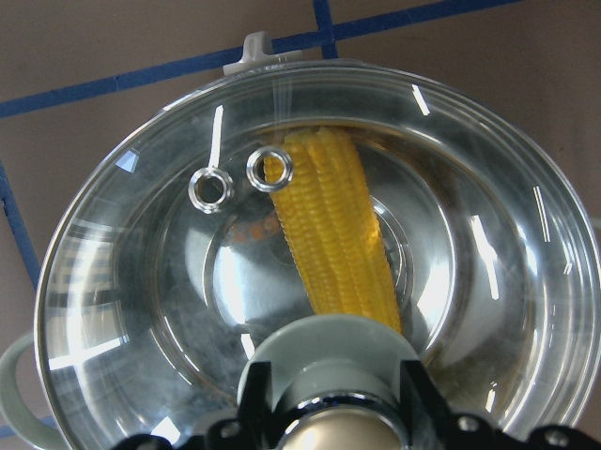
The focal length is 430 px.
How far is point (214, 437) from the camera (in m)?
0.11
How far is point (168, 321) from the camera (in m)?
0.25
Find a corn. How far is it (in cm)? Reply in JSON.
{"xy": [326, 216], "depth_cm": 21.8}
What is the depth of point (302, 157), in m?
0.21
